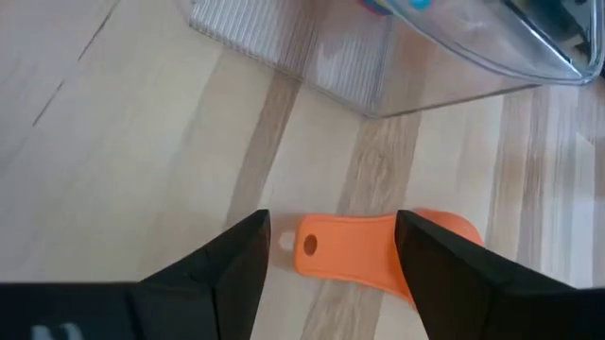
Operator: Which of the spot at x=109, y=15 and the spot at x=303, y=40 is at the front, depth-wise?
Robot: The spot at x=109, y=15.
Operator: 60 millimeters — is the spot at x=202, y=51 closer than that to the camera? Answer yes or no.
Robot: No.
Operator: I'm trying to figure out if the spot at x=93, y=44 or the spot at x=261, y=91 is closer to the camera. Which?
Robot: The spot at x=93, y=44.
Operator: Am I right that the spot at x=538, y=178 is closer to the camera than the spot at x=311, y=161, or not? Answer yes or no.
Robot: No.
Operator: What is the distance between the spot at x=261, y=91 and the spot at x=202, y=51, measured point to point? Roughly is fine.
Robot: Around 33 millimeters.
